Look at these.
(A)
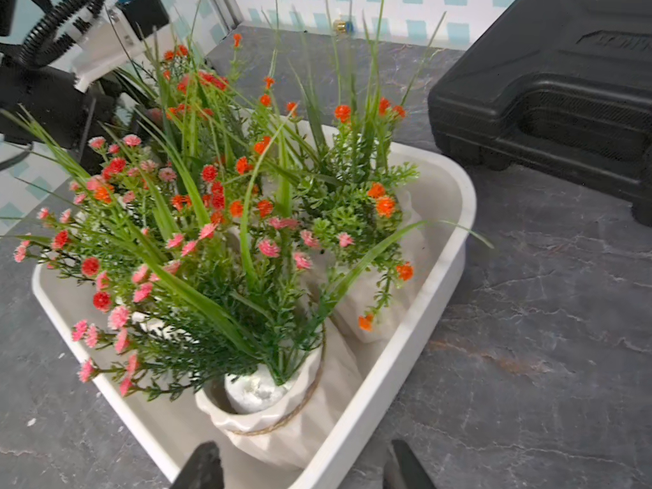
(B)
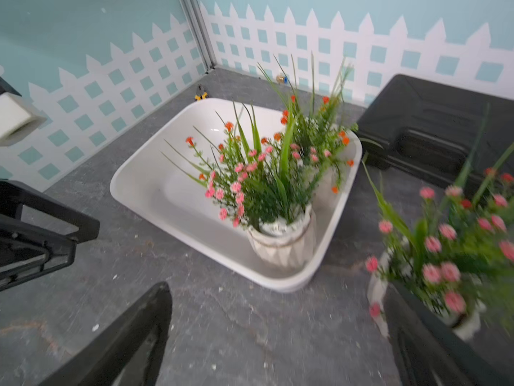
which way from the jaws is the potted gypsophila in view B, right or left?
Right.
